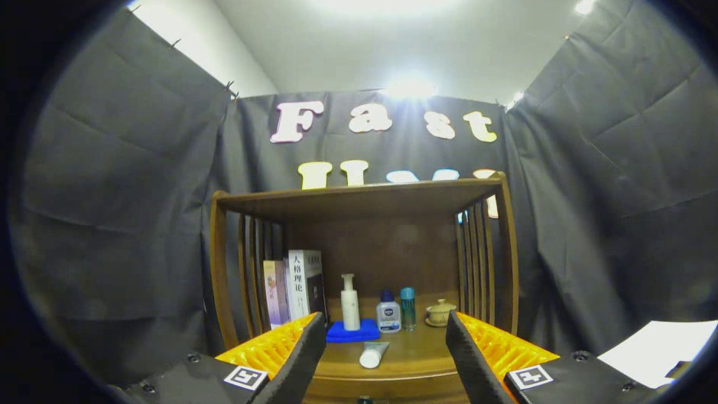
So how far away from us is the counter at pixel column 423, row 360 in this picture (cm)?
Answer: 39.5 cm
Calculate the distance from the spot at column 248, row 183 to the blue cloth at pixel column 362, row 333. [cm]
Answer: 96.9 cm
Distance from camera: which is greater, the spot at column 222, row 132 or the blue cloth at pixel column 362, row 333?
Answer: The spot at column 222, row 132
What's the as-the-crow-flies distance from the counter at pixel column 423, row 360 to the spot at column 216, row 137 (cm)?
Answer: 151.6 cm
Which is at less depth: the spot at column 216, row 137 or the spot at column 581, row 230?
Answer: The spot at column 581, row 230
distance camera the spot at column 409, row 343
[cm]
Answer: 50.0 cm
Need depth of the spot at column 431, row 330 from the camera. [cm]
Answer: 57.0 cm
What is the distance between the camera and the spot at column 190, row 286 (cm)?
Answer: 82.0 cm
